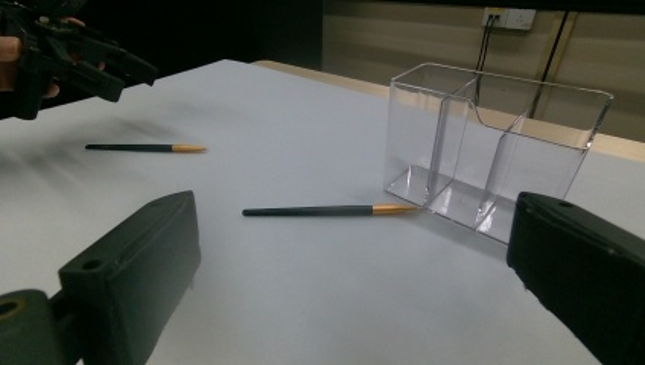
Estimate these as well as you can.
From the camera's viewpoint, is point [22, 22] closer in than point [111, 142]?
yes
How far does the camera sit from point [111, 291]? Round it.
around 0.05 m
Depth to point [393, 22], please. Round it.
around 1.53 m
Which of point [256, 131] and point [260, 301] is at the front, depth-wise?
point [260, 301]
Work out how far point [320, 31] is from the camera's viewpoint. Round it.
around 1.43 m
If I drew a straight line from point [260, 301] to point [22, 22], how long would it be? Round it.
around 0.34 m
